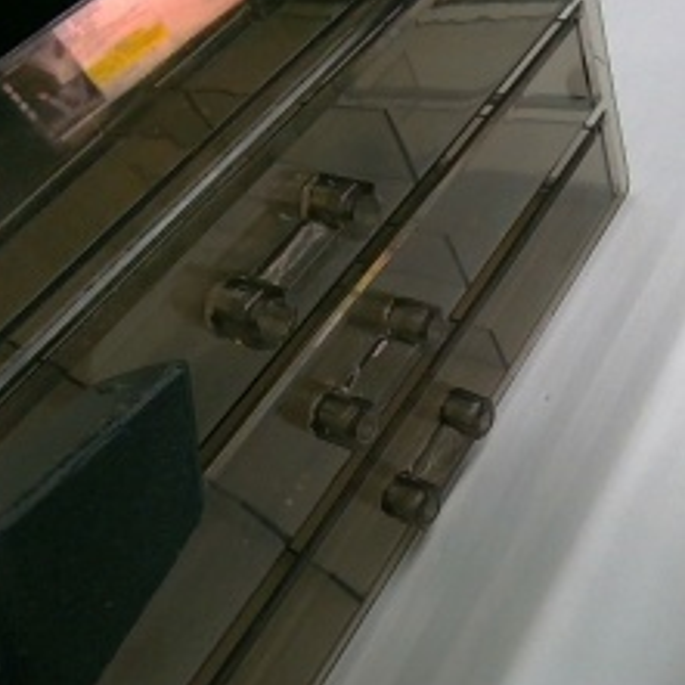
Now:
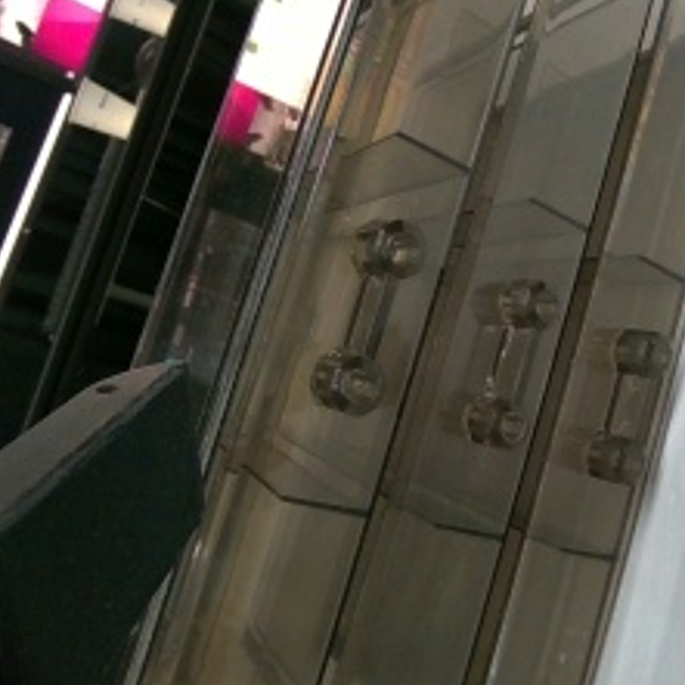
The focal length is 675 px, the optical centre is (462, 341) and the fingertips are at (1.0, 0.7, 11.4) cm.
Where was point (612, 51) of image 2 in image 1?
[536, 162]
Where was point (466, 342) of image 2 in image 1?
[332, 337]
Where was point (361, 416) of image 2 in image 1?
[255, 350]
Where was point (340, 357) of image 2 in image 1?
[256, 283]
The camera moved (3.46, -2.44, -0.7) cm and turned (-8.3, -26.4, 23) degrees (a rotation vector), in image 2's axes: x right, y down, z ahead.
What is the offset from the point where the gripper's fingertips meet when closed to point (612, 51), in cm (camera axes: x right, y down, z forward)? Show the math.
Match in image 1: (536, 162)
Lens distortion: small
With the camera's turn undone = (536, 162) rotated by (8.3, 26.4, -23) degrees = (777, -72)
Disparity in x = 777 - 612 = 165 px
Pixels from centre = 777 - 462 = 315 px
Depth = (focal length * move right - pixels from centre * move ahead) / disparity = (675 * 3.46 - 315 * (-0.7)) / 165 = (2335.5 - (-220.5)) / 165 = 2556 / 165 = 15.5 cm
Right of the camera = (x - centre x) * depth / focal length = (612 - 462) * 15.5 / 675 = 3.4 cm
Down from the camera = (y - centre y) * depth / focal length = (51 - 341) * 15.5 / 675 = -6.7 cm
From the fingertips = (right, down, depth) - fingertips = (3.4, -6.7, 15.5) - (1.0, 0.7, 11.4) = (2.4, -7.4, 4.1) cm
Between the fingers? no
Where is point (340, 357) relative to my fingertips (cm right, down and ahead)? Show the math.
Match in image 1: (256, 283)
Lens distortion: small
With the camera's turn undone = (256, 283) rotated by (8.3, 26.4, -23) degrees = (540, 210)
Disparity in x = 540 - 340 = 200 px
Pixels from centre = 540 - 462 = 78 px
Depth = (focal length * move right - pixels from centre * move ahead) / disparity = (675 * 3.46 - 78 * (-0.7)) / 200 = (2335.5 - (-54.6)) / 200 = 2390.1 / 200 = 12.0 cm
Right of the camera = (x - centre x) * depth / focal length = (340 - 462) * 12.0 / 675 = -2.2 cm
Down from the camera = (y - centre y) * depth / focal length = (357 - 341) * 12.0 / 675 = 0.3 cm
From the fingertips = (right, down, depth) - fingertips = (-2.2, 0.3, 12.0) - (1.0, 0.7, 11.4) = (-3.2, -0.4, 0.6) cm
Between the fingers? maybe
